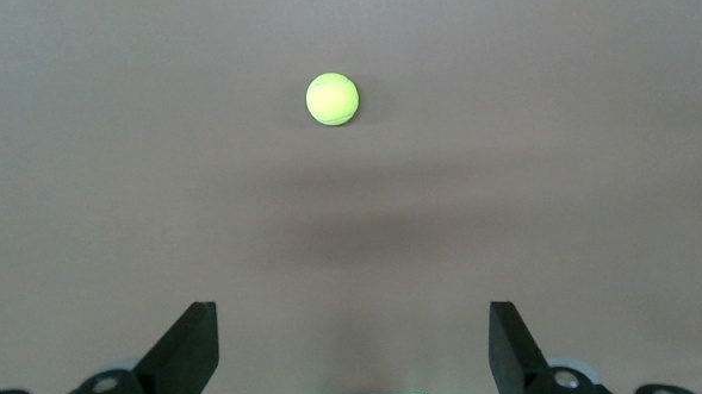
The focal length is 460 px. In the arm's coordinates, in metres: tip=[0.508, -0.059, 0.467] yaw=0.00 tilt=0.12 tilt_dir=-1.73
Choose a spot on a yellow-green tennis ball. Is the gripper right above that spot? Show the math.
Yellow-green tennis ball: at (330, 94)
Where the gripper would land: (382, 109)
Gap right in the image ~ -0.063 m
Gap up in the image ~ 0.026 m
Image right, in the arm's axes = (cos(yaw), sin(yaw)) = (cos(0.00), sin(0.00)) = (1.000, 0.000)
Image up, in the arm's axes = (-sin(yaw), cos(yaw)) = (0.000, 1.000)
Move = gap right * image right + gap up * image up = -0.063 * (1.000, 0.000) + 0.026 * (0.000, 1.000) = (-0.063, 0.026) m
New position = tip + move = (0.508, -0.059) + (-0.063, 0.026) = (0.445, -0.033) m
Length of the move = sqrt((-0.063)**2 + 0.026**2) = 0.068 m
Lined up (within 0.02 m)? 0.068 >= 0.02, so no
